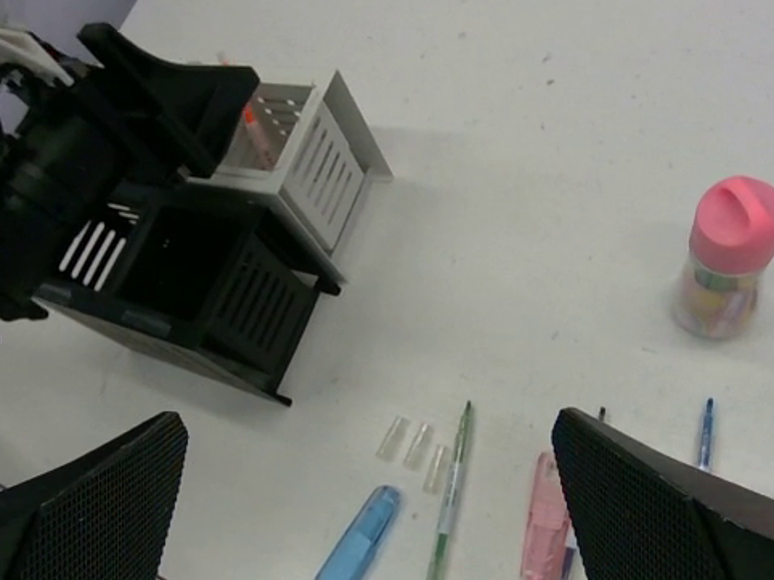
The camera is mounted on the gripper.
**Swiping on a touchscreen showing this image from the thin blue pen at (708, 408) straight over to the green pen at (448, 511), would the swipe go left or right?**
Left.

**If I tell you to grab whichever is farther right in the image, which do you take, the green pen at (448, 511) or the thin blue pen at (708, 408)?**
The thin blue pen.

**Moving sideways, through which edge could the pink case at (548, 511) leave the frame only after the longer trip: left or right?**
Left.

